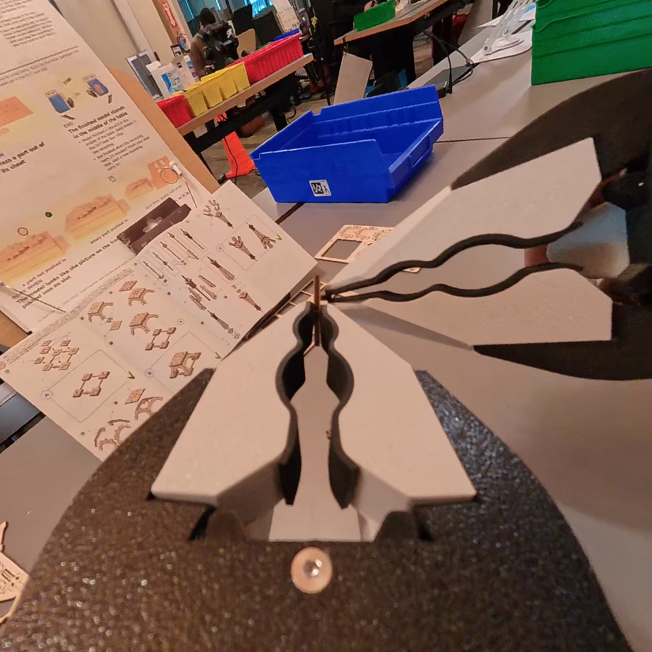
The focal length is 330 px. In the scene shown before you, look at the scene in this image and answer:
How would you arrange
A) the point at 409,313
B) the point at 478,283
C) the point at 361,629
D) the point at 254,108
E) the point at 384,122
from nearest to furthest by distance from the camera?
the point at 361,629 < the point at 409,313 < the point at 478,283 < the point at 384,122 < the point at 254,108

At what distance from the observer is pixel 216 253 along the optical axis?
0.431 m

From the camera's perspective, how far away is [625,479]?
21.4cm

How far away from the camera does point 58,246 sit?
38.5 centimetres

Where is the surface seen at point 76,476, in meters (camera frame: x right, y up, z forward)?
(-0.270, -0.163, 0.342)

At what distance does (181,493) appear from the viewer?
2.43 inches

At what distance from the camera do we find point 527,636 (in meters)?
0.043

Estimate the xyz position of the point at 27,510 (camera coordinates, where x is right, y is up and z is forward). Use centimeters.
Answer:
(-31.3, -19.3, 32.6)

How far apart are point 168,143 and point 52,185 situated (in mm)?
157

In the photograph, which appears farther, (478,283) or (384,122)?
(384,122)

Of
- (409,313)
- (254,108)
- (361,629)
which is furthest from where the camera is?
(254,108)

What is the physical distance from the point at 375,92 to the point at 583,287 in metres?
0.860

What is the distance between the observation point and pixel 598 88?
0.105 m

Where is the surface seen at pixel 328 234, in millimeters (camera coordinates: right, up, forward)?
(3, 148, 551)

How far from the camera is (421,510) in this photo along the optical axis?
2.42 inches

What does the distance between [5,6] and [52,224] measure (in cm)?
25.6

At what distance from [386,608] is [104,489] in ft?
0.180

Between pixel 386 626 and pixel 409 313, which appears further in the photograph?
pixel 409 313

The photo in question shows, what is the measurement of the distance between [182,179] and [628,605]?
58.8cm

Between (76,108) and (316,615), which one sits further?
(76,108)

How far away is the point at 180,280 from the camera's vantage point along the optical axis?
407mm

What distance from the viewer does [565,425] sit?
0.808ft

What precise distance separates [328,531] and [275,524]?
0.044m
